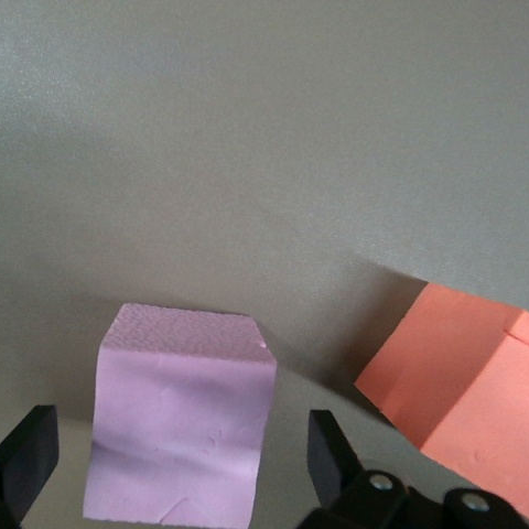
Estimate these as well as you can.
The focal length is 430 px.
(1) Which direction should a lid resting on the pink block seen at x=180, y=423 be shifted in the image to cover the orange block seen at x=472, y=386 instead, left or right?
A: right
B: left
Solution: A
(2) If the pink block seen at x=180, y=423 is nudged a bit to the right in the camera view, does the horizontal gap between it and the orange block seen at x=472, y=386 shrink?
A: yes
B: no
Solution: A
